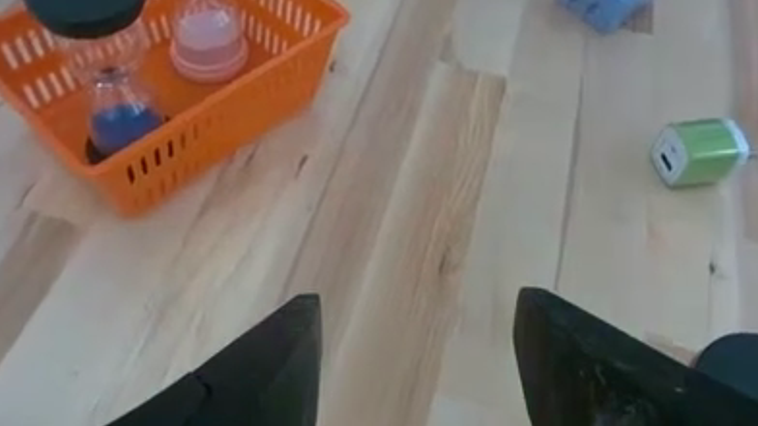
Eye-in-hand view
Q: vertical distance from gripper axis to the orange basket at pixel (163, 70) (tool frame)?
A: 0.9 centimeters up
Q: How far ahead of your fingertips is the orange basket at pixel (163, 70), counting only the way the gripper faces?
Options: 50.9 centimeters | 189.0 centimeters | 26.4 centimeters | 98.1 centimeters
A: 26.4 centimeters
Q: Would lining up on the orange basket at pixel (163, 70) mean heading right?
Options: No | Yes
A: No
